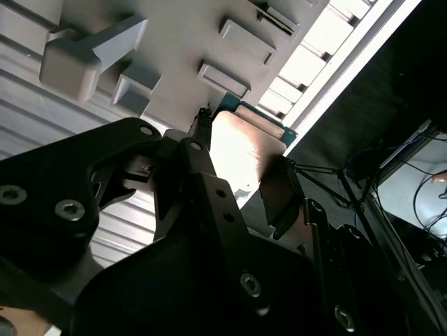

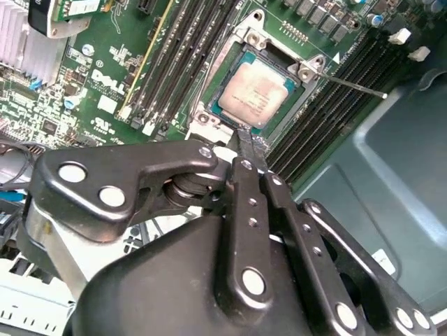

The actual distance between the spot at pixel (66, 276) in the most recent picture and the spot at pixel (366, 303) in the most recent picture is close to 0.091 m.
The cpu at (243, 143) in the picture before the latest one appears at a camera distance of 0.144 m.
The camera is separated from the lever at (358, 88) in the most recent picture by 0.159 m.
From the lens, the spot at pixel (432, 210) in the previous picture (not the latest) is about 1.362 m away.
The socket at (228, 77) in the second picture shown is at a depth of 0.208 m.
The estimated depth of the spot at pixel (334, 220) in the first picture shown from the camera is 1.631 m.
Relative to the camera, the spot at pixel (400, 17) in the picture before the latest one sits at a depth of 0.266 m.
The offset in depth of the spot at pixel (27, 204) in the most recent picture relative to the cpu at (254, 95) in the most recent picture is -0.137 m.
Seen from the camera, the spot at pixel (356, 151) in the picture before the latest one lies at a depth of 1.314 m.
